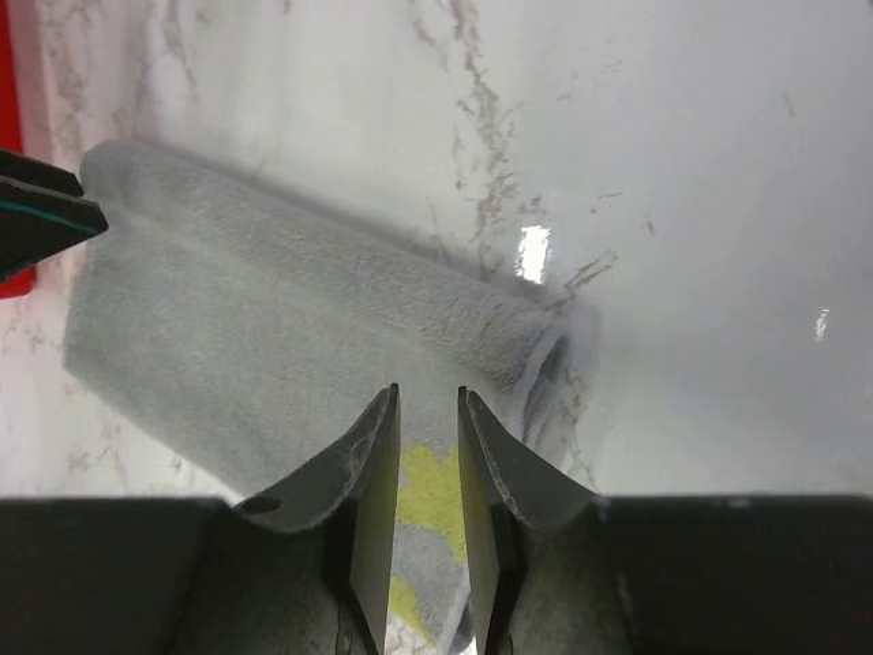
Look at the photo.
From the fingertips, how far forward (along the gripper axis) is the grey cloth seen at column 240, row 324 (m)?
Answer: 0.071
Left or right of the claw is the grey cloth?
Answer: left
